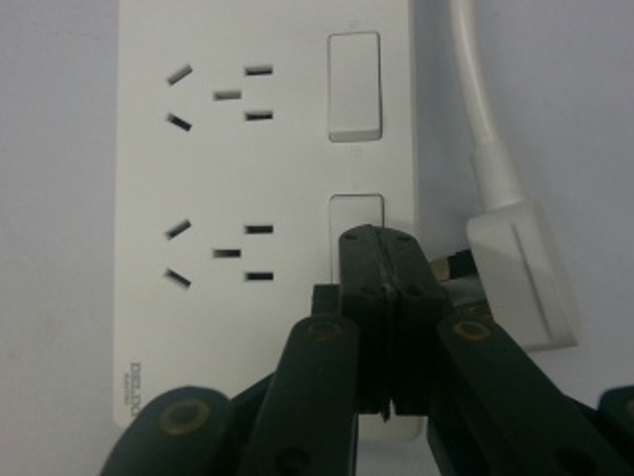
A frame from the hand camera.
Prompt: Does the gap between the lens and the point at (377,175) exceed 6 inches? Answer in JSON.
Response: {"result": false}

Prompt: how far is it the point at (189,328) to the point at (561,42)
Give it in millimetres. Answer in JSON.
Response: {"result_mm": 139}

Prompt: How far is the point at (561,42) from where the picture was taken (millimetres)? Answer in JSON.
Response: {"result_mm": 128}

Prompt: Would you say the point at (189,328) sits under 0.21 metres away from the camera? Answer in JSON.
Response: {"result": true}

